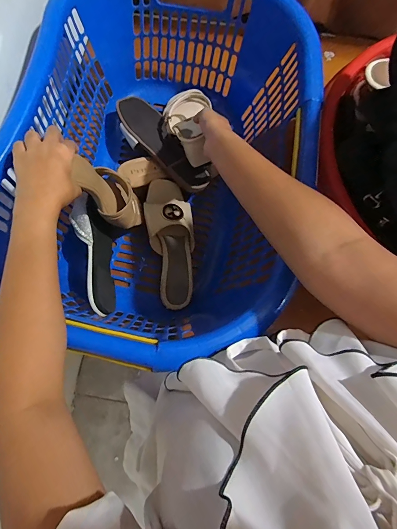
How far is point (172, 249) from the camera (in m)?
0.52
